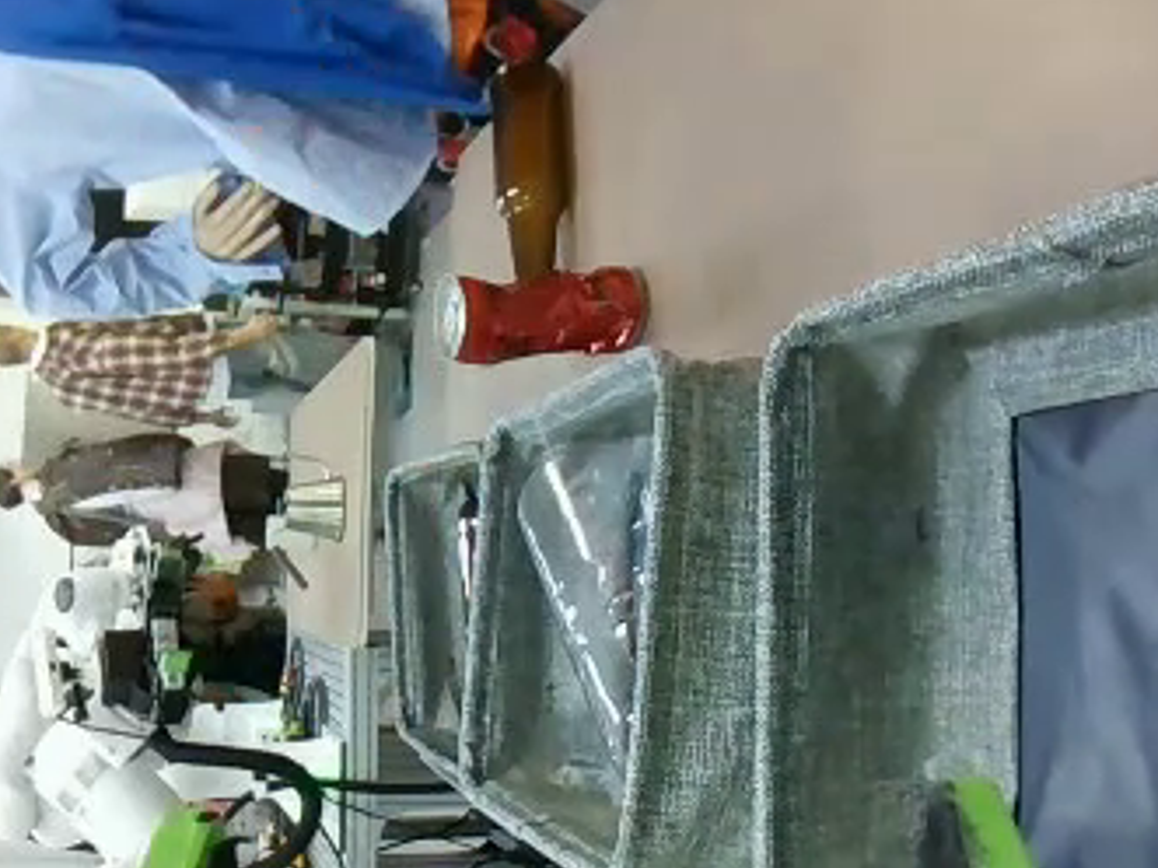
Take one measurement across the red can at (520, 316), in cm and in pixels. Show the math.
Real span ~ 12.5 cm
Edges: (438, 322), (644, 308)
Apparent span = sqrt((644 - 438)**2 + (322 - 308)**2) = 206 px
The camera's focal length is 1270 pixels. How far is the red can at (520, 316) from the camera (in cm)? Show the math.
Distance from the camera = focal length * real span / apparent span = 1270 * 12.5 / 206 = 77.1 cm
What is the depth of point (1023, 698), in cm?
40.0
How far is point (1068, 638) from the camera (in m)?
0.380
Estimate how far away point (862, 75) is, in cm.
53.3
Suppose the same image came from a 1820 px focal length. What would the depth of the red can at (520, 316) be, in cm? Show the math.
Distance from the camera = focal length * real span / apparent span = 1820 * 12.5 / 206 = 110.4 cm
